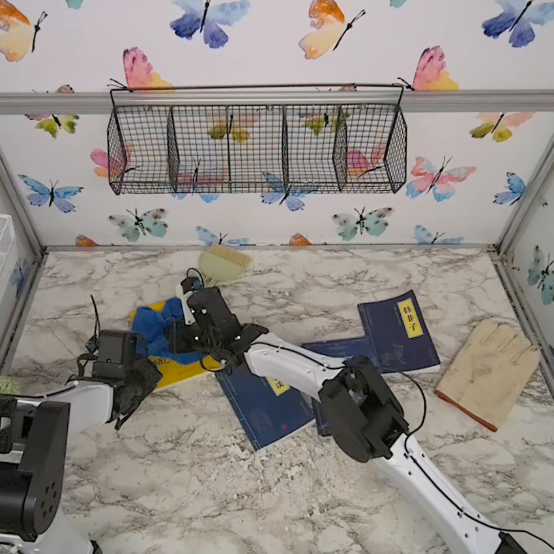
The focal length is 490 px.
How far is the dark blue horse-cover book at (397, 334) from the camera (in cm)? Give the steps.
Real span ~ 12.6 cm
Endpoints: (369, 343), (425, 324)
Span in pixels = sqrt((425 - 369)**2 + (343 - 324)**2) = 59 px
Depth = focal length * real span / span in pixels = 490 * 12.6 / 59 = 104.6 cm
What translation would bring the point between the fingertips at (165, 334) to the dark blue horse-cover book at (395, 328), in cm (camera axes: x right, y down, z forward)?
49.7, -1.1, 2.3
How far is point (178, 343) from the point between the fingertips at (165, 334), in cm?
10.6
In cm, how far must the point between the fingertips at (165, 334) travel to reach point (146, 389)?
18.5
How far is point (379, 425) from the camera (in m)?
0.684
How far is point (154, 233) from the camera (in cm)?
124.1
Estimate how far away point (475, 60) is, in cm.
91.8
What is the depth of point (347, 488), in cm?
86.5
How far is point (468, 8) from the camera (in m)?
0.852
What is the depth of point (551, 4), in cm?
84.5
